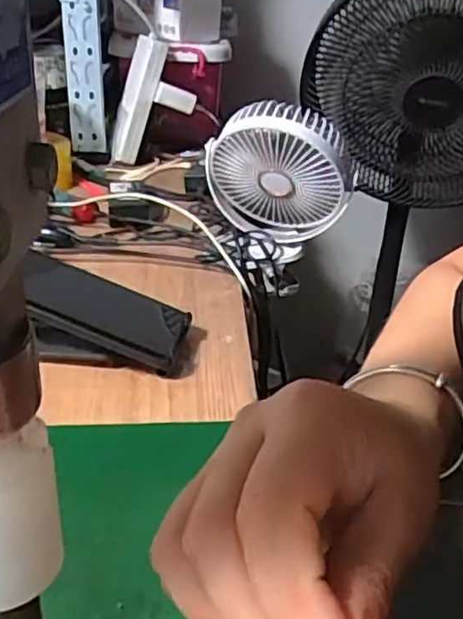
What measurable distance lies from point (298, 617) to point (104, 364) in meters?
0.406

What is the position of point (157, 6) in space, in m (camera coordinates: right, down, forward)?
(-0.117, -0.475, 1.004)

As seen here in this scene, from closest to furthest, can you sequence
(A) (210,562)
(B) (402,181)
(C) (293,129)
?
(A) (210,562) → (C) (293,129) → (B) (402,181)

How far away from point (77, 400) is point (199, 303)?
7.12 inches

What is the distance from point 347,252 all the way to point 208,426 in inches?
42.01

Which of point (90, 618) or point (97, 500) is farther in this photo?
point (97, 500)

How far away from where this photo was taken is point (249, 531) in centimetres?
15.6

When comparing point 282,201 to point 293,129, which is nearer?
point 293,129

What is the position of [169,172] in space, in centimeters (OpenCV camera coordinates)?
(-8.9, -19.6, 93.6)

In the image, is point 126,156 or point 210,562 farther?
point 126,156

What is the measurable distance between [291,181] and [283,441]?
532 mm

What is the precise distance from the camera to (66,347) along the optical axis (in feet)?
1.730

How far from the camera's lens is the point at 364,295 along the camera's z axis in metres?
1.587

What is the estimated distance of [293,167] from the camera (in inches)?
25.92

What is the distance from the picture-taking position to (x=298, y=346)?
1.815 metres

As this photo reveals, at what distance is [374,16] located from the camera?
3.093ft

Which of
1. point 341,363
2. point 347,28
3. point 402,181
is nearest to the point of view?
point 347,28

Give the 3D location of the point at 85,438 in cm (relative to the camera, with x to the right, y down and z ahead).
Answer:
(-9.9, 8.7, 46.1)

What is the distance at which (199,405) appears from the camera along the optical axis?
0.498m

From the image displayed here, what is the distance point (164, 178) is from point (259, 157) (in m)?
0.274

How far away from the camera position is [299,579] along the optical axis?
148mm

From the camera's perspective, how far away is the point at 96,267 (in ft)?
2.237

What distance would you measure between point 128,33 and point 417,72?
480 millimetres
